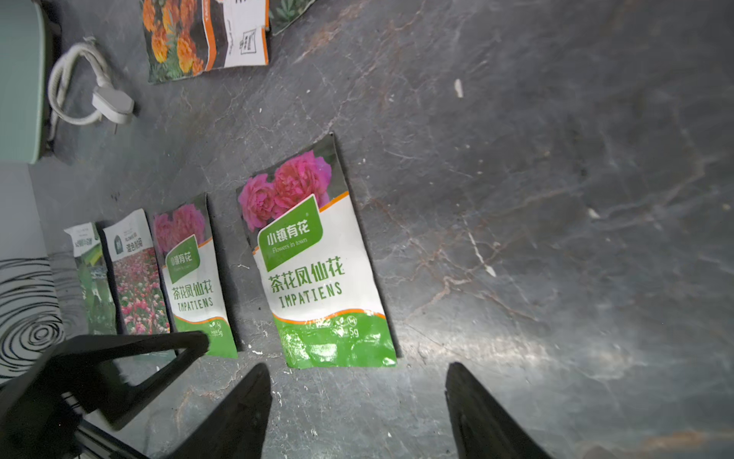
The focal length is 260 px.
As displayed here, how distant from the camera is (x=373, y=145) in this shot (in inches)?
6.23

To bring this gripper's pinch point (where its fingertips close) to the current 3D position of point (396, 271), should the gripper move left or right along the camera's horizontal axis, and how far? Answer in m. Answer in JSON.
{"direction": "right", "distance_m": 0.022}

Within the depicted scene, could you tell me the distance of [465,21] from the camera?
12.7cm

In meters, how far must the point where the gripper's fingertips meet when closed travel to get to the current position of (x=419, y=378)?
0.084

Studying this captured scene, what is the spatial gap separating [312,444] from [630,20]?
305 mm

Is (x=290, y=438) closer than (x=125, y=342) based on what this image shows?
No

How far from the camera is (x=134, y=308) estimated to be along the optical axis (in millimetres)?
335

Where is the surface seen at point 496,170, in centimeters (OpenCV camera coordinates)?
(6.9, -2.7, 12.9)

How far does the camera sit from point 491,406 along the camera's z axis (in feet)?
0.233

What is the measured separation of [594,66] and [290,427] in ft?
0.982

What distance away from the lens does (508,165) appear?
0.413ft

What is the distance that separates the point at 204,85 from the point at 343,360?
0.245 meters

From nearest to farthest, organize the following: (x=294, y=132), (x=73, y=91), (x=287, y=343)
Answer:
1. (x=294, y=132)
2. (x=287, y=343)
3. (x=73, y=91)

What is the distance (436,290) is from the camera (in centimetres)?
15.0

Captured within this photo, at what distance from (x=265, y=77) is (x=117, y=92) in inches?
8.15

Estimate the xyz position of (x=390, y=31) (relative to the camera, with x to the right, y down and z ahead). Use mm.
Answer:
(18, -104, 145)

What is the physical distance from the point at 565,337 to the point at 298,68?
0.214 meters

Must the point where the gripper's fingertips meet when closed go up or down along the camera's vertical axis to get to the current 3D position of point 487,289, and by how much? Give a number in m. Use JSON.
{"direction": "up", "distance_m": 0.020}

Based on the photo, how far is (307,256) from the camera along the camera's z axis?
0.624 feet

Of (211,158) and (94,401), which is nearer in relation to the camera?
(94,401)

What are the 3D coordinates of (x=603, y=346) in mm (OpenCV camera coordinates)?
(111, 50, 116)

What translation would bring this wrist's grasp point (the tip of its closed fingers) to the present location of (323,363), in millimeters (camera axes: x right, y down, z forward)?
(-28, 45, 101)

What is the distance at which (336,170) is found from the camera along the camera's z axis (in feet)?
0.564

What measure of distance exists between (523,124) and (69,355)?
0.286 metres

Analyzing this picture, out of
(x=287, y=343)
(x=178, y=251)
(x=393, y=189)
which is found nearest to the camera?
(x=393, y=189)

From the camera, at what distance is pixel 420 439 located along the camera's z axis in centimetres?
16.6

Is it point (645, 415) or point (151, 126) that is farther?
point (151, 126)
